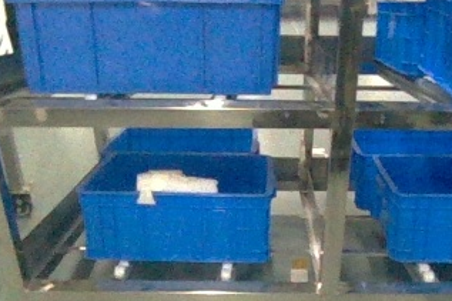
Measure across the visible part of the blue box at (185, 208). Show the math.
Physical span ≈ 40.6 cm
Edges: (81, 208), (270, 208)
Span in the image = 270 - 81 = 189 px
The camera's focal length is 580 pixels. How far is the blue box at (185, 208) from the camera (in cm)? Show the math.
Depth = focal length * physical span / span in the image = 580 * 40.6 / 189 = 124.6 cm
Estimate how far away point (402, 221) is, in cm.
127.9
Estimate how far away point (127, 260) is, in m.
1.296
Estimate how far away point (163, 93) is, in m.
1.045
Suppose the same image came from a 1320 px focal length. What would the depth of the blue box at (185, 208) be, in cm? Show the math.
Depth = focal length * physical span / span in the image = 1320 * 40.6 / 189 = 283.6 cm
